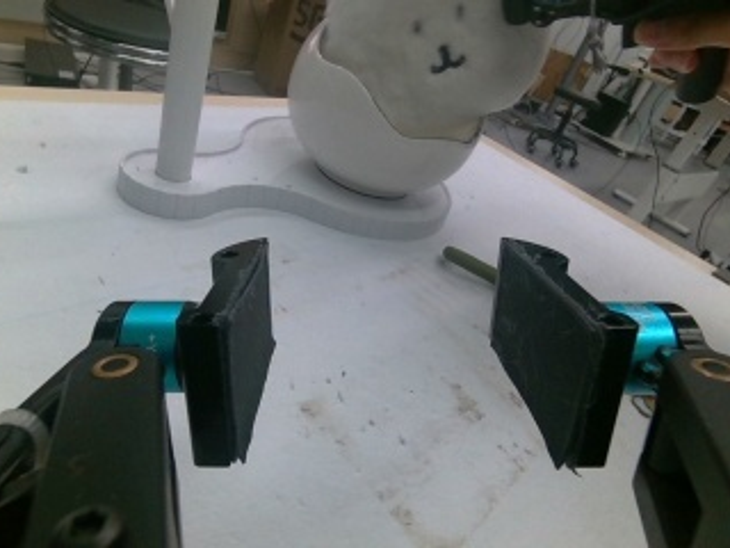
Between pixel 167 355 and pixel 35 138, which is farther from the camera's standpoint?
pixel 35 138

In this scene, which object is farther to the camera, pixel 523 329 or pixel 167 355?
pixel 523 329

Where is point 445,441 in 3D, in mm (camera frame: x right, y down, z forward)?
(34, 70, 209)

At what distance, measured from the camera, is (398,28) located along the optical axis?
0.28 metres

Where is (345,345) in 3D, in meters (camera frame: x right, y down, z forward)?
(-0.009, 0.034, 0.235)

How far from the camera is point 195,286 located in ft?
0.76

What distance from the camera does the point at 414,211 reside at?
1.169 ft

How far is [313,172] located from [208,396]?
0.29 metres

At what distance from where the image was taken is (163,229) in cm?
26.0

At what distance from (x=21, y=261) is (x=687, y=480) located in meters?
0.24

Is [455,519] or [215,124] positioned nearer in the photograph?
[455,519]

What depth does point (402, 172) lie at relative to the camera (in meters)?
0.32

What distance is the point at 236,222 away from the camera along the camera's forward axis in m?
0.29

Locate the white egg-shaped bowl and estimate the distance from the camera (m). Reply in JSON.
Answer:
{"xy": [359, 138], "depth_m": 0.303}

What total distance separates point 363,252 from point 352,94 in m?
0.09

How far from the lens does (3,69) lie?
1.80 m

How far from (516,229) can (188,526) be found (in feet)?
1.17

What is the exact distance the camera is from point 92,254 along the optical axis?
8.90 inches
